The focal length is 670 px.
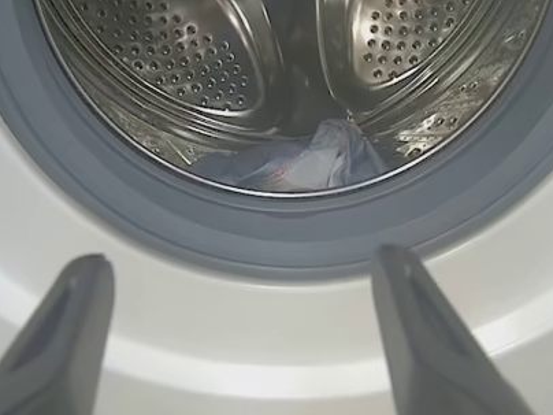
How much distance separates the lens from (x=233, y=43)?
26.42 inches

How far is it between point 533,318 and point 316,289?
132mm

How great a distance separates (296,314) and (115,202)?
13.0 centimetres

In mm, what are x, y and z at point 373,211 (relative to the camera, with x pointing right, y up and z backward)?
(57, -3, -399)

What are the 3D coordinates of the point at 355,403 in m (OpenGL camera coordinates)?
(0.050, -0.125, -0.430)

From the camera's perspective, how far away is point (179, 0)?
65.0 centimetres

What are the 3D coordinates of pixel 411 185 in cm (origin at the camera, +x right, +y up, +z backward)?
(7.9, 1.2, -39.8)

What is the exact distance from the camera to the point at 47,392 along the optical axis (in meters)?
0.080

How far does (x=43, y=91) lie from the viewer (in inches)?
13.15

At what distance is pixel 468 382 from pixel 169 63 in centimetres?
63.5

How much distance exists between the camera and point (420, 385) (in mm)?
82

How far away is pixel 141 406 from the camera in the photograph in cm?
42.1

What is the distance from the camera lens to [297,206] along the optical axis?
1.361 ft

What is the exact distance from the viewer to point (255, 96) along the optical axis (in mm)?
695

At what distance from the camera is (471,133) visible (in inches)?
15.21
